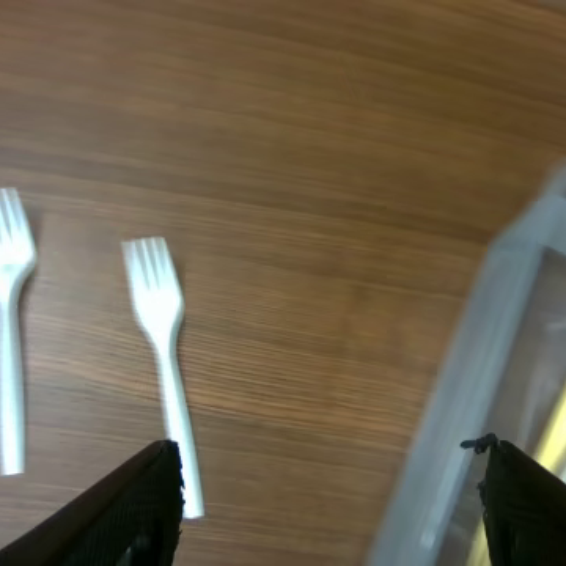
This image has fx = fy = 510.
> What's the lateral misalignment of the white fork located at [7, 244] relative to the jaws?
Left by 8.2 inches.
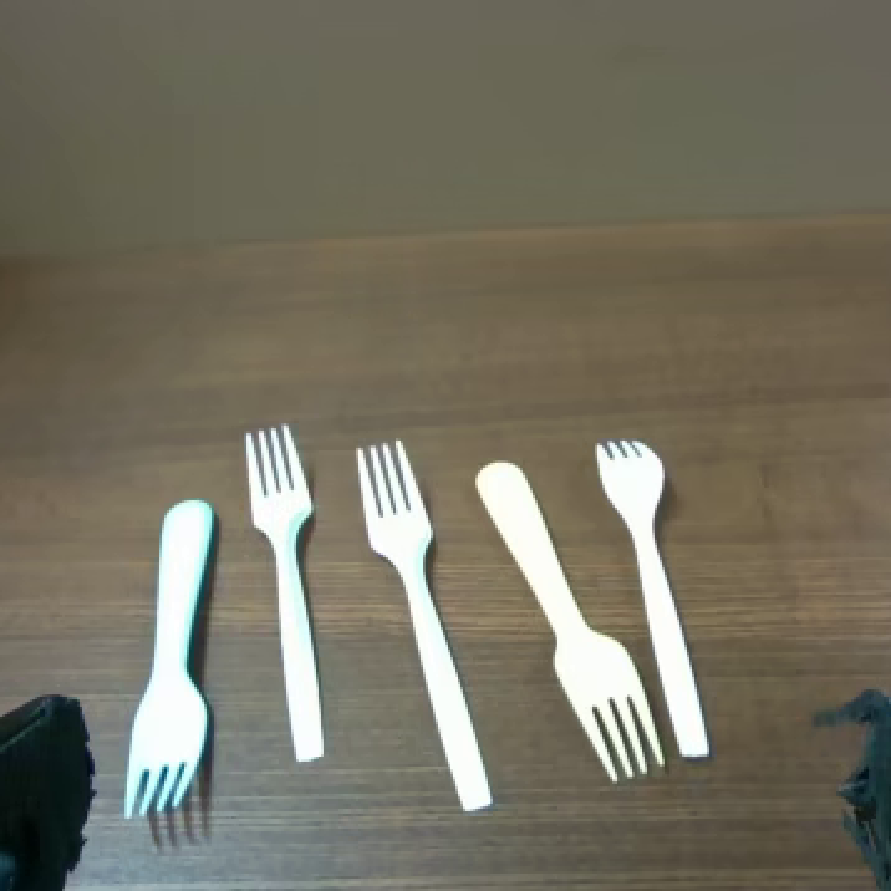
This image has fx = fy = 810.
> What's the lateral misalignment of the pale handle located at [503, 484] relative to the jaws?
Right by 0.4 inches.
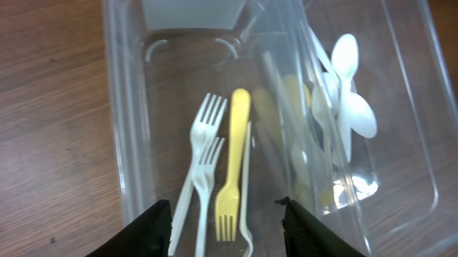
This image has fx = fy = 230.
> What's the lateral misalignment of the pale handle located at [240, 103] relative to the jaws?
Right by 0.5 inches.
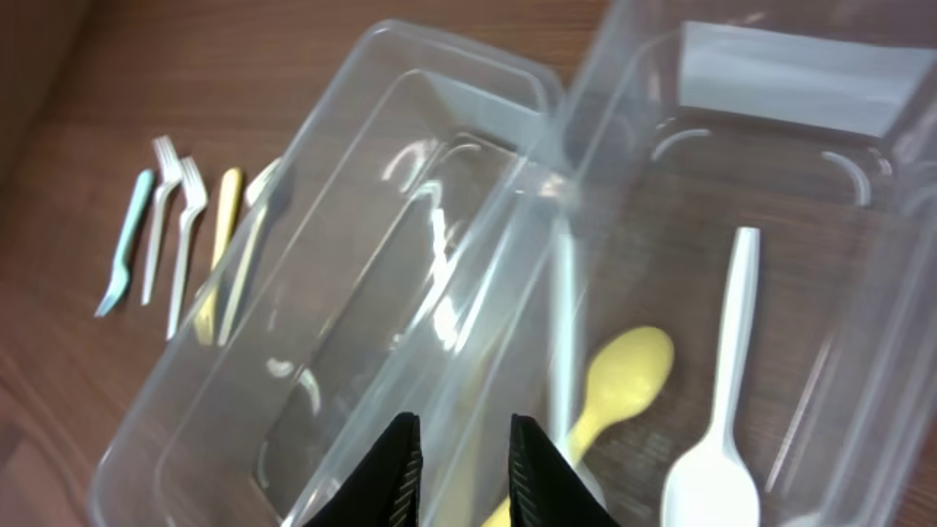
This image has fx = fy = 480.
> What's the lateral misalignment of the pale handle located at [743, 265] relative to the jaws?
Right by 5.3 inches.
